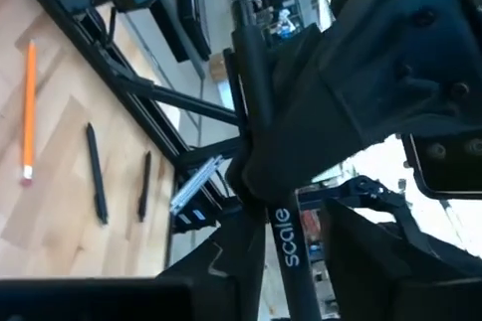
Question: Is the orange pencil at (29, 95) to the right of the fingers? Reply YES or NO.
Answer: NO

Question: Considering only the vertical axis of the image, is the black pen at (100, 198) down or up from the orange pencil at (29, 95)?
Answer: down

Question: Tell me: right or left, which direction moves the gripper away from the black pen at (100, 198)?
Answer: right

